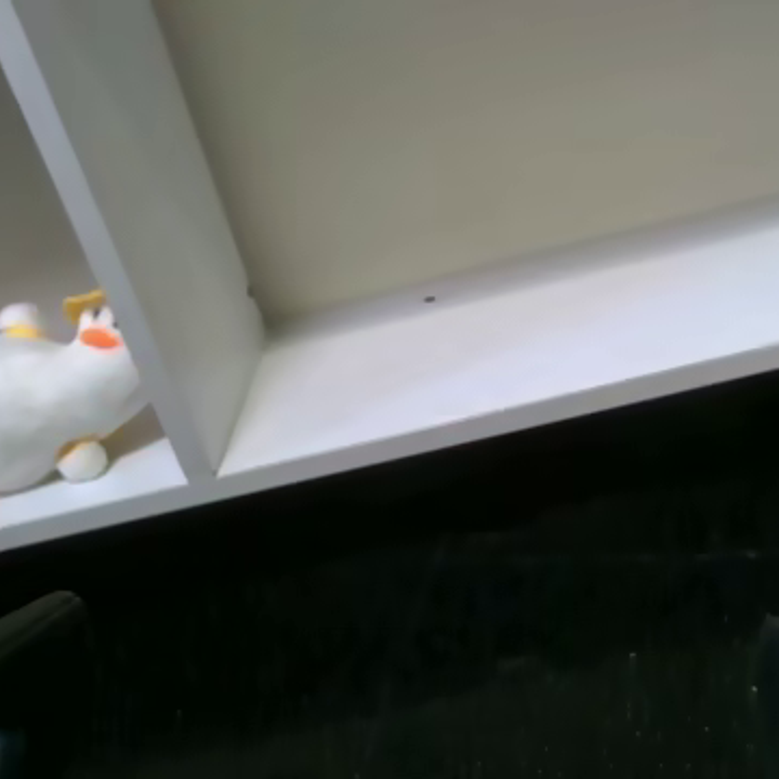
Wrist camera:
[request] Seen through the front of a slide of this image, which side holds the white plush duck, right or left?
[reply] Left.
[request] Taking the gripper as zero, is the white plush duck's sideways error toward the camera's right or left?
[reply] Left.
